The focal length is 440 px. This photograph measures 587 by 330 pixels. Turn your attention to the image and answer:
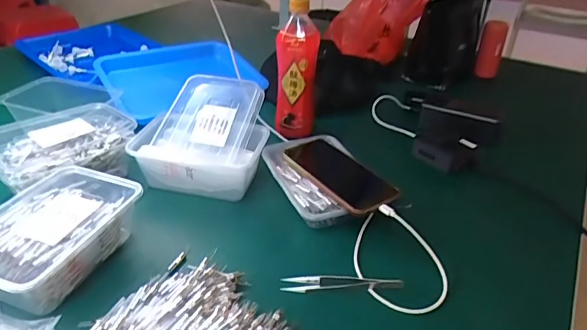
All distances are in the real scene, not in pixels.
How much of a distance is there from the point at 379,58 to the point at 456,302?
684 mm

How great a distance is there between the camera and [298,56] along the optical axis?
0.657 metres

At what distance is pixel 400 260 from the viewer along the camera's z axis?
487 millimetres

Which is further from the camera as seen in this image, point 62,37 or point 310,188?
point 62,37

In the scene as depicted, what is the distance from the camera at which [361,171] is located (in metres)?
0.590

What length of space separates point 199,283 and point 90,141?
0.267 meters

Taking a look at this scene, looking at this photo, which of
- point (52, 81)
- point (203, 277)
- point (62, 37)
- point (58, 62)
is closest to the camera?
point (203, 277)

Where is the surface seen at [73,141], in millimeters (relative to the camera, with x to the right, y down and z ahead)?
(-292, -31, 585)

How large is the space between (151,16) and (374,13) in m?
1.008

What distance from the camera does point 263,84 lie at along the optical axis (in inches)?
34.08

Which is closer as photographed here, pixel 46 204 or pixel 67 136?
pixel 46 204

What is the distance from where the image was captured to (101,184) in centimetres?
52.0

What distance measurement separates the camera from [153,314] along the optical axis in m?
0.413

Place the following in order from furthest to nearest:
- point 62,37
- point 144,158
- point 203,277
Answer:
1. point 62,37
2. point 144,158
3. point 203,277

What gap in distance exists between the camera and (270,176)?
0.599 metres

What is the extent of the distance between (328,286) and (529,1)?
2543 millimetres

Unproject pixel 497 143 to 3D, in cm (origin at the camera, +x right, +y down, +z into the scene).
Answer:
(34.6, -3.7, 74.9)

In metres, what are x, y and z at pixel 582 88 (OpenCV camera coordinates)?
(0.688, -0.182, 1.052)

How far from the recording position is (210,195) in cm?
59.4

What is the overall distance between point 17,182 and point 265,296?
1.075 ft

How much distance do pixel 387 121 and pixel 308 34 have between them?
21.2 centimetres

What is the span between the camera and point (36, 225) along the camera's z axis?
0.453 m

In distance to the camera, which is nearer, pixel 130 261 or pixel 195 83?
pixel 130 261
